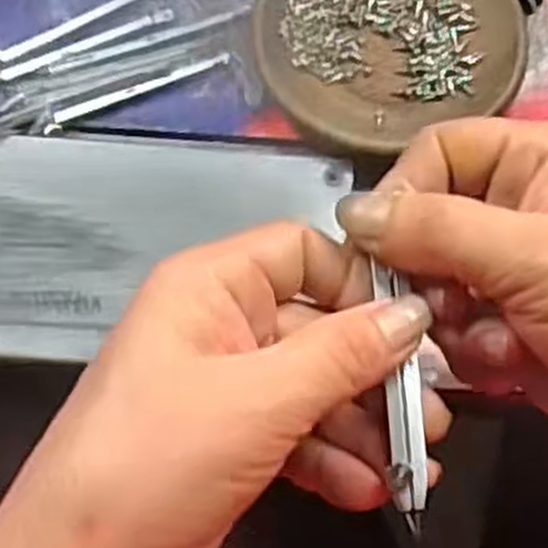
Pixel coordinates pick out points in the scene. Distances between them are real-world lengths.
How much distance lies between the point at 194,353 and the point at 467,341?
8.2 centimetres

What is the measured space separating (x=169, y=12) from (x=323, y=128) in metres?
0.10

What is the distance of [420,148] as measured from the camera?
26.0cm

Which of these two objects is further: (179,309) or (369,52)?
(369,52)

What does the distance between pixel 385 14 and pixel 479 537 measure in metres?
0.31

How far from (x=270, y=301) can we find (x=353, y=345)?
30mm

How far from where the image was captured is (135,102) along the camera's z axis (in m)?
0.38

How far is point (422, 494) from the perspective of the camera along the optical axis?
0.23 m

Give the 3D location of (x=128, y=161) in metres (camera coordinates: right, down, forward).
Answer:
(-0.060, -0.046, 0.372)

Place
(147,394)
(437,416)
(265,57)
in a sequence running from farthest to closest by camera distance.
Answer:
(265,57) → (437,416) → (147,394)

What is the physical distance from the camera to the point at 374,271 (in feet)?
0.81

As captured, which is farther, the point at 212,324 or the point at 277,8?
the point at 277,8

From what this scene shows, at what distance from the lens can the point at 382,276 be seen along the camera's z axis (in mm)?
247

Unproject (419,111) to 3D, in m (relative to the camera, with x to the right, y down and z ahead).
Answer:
(0.062, -0.069, 0.369)

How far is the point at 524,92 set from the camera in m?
0.38

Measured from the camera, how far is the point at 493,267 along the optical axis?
0.730 ft

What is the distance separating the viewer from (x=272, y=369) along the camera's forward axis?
213mm

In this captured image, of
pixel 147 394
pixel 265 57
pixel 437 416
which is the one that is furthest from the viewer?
pixel 265 57

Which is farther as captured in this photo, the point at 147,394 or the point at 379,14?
the point at 379,14

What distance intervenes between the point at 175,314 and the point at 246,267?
0.03 meters

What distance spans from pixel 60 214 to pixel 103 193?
19 millimetres

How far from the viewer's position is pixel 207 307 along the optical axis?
223 mm

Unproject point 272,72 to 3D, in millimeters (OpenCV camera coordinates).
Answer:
(0, -83, 369)
